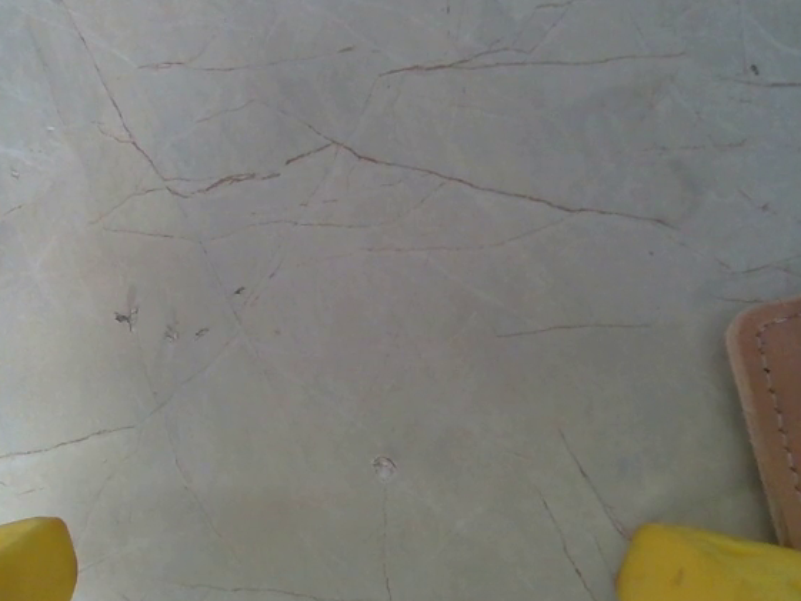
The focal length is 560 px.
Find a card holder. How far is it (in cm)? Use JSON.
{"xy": [780, 423], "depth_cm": 8.5}
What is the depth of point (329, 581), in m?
0.106
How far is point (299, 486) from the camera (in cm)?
10.8
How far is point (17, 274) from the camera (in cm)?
12.7
